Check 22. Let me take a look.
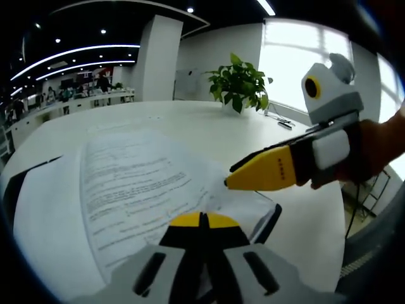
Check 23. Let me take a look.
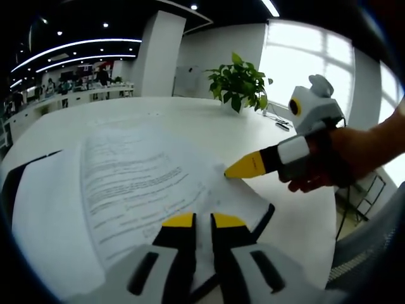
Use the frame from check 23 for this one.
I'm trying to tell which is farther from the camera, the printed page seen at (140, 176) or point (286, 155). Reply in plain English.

Seen from the camera, of the printed page seen at (140, 176) and point (286, 155) the further one is the printed page seen at (140, 176).

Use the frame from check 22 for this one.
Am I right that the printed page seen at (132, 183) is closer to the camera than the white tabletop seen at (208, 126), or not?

yes

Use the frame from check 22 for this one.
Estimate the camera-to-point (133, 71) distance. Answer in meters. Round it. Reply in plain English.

The estimated depth of point (133, 71) from the camera is 5.14m.

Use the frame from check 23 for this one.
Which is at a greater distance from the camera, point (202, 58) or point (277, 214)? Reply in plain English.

Depth comparison of point (202, 58) and point (277, 214): the farther is point (202, 58).

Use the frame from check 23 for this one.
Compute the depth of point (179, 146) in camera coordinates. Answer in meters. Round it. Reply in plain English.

Seen from the camera, point (179, 146) lies at a depth of 0.25m.

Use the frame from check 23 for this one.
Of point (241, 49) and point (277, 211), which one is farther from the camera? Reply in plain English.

Between point (277, 211) and point (241, 49), the greater distance from the camera belongs to point (241, 49).

